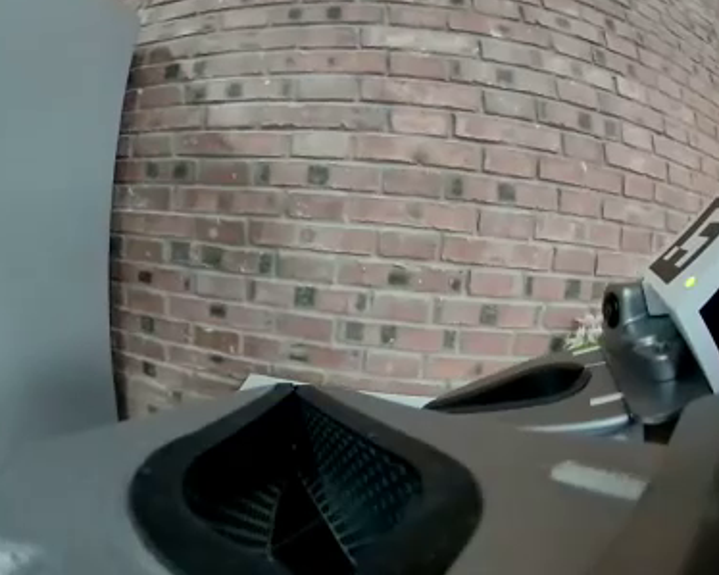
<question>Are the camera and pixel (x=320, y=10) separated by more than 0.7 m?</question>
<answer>Nope.</answer>
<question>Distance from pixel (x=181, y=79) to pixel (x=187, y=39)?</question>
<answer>0.104 m.</answer>
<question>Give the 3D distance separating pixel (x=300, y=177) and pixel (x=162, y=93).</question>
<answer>0.370 m.</answer>
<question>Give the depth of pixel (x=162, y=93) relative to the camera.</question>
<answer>0.433 m.</answer>
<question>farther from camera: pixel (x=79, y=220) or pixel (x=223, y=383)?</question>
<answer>Pixel (x=223, y=383).</answer>
